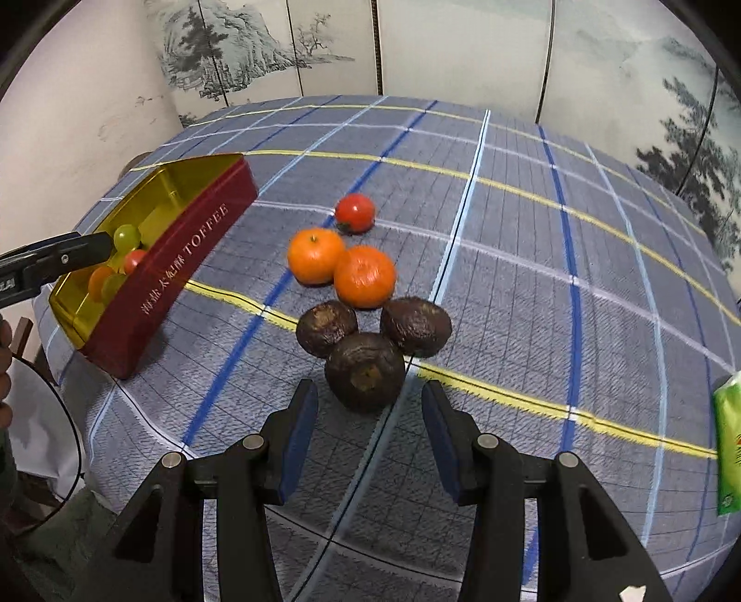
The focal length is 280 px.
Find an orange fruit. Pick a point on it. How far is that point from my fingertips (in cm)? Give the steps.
Where the fingertips would meet: at (371, 393), depth: about 12.9 cm
Orange fruit: at (366, 272), depth: about 16.2 cm
Forward = object depth - fingertip depth = 16.2 - 12.9 = 3.3 cm
Right of the fingertips: about -0.2 cm
Down from the fingertips: about -6.0 cm
Straight-line distance = sqrt(forward^2 + right^2 + down^2) = sqrt(3.3^2 + (-0.2)^2 + (-6.0)^2) = 6.9 cm
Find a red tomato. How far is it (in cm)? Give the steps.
Pixel: (353, 212)
Edges: (334, 213), (374, 213)
Apparent size = 374 - 334 = 40 px
Physical size: about 3.1 cm
Depth = focal length * physical size / apparent size = 280 * 3.1 / 40 = 21.7 cm
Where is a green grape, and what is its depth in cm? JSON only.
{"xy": [132, 239], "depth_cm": 22.7}
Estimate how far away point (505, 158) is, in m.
0.290
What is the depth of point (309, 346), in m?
0.152
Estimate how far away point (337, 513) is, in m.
0.117
